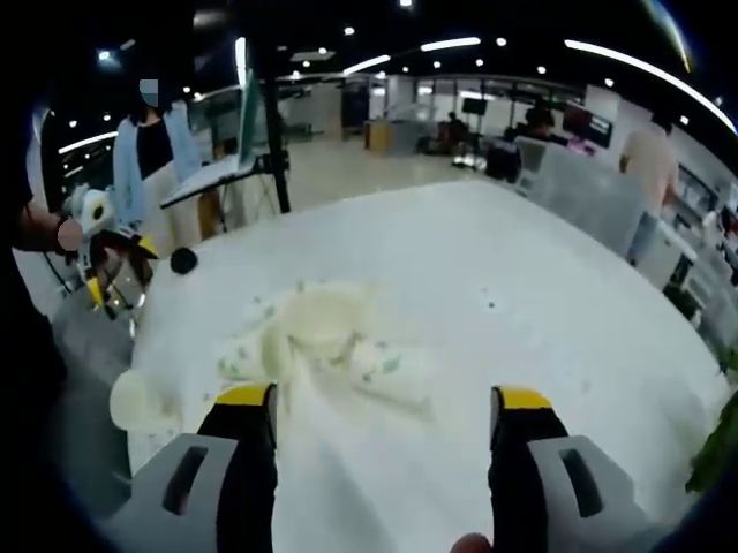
Query: depth check: the tabletop at x=554, y=300 beyond pixel x=300, y=460? True or false?
Result: True
Query: depth check: pixel x=475, y=89 beyond pixel x=251, y=160? True or false?
Result: True
Query: depth check: pixel x=200, y=338 beyond pixel x=520, y=386? True or false?
Result: True
Query: depth check: pixel x=386, y=182 beyond pixel x=329, y=258? True or false?
Result: True
Query: Not the pixel distance, the real one: how far is the tabletop at x=554, y=300 from pixel x=200, y=338? Roughly is fine.
Result: 59 cm
Query: Distance, pixel x=300, y=460 to pixel x=386, y=182? Roughly is fine.
Result: 350 cm
Query: What's the straight distance from pixel x=520, y=386 over to pixel x=251, y=160? Roughly is fine.
Result: 72 cm
Query: Give the 3D distance separating pixel x=329, y=258 and pixel x=475, y=89. Roughly is fine.
Result: 584 cm
